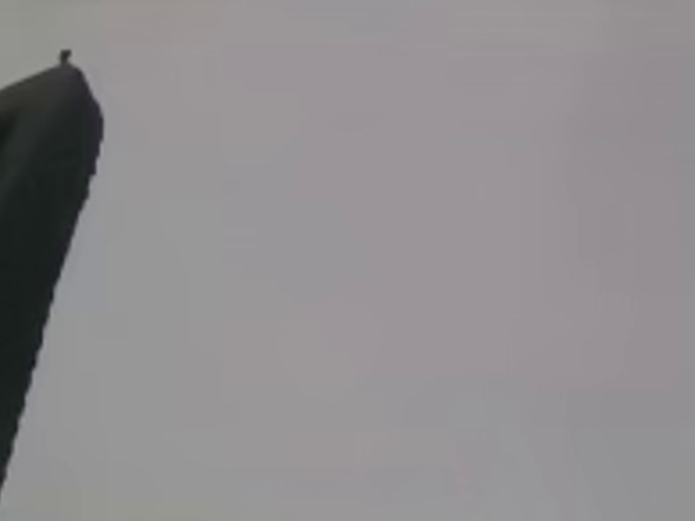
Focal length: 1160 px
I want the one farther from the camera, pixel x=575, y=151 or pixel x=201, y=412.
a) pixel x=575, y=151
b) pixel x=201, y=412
a
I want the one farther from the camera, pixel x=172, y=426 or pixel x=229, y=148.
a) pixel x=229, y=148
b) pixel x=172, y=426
a
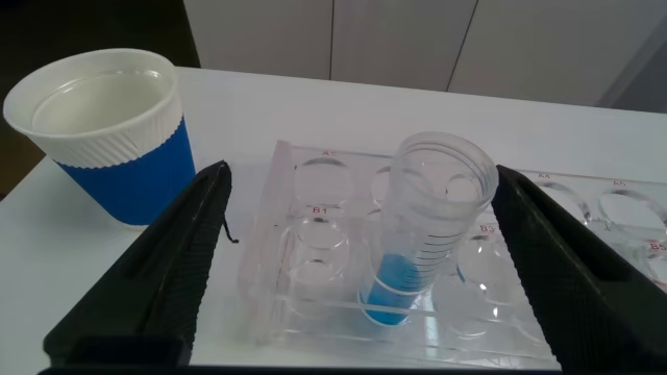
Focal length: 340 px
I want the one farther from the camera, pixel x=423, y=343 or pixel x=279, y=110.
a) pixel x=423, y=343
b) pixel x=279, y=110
b
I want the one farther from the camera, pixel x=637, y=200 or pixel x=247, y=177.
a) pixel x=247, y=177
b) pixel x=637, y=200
a
